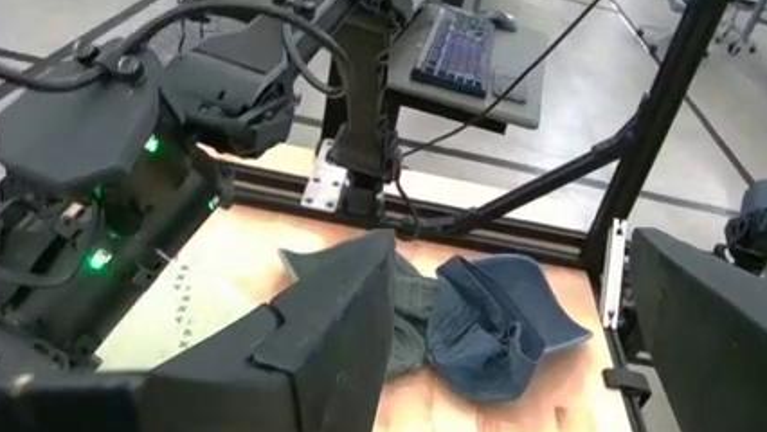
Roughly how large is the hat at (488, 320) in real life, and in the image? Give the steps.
Real size ≈ 17.1 cm
Edge pixels: (442, 264), (533, 374)
Size in the image = √((533 − 442)² + (374 − 264)²) = 143 px
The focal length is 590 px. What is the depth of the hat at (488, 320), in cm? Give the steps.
Depth = focal length × real size / size in the image = 590 × 17.1 / 143 = 70.6 cm
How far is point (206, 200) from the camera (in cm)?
35.6
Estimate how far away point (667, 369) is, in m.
0.092
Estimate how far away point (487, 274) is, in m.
0.757
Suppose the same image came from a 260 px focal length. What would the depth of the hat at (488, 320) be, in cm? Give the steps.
Depth = focal length × real size / size in the image = 260 × 17.1 / 143 = 31.1 cm
